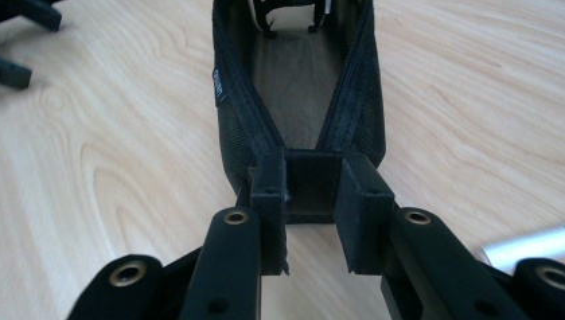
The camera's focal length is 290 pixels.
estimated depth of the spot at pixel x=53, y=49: 0.288 m
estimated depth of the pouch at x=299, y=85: 0.228 m
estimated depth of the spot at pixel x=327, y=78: 0.230 m
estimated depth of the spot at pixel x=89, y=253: 0.162 m
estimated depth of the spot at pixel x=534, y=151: 0.184 m
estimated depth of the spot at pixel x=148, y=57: 0.268 m
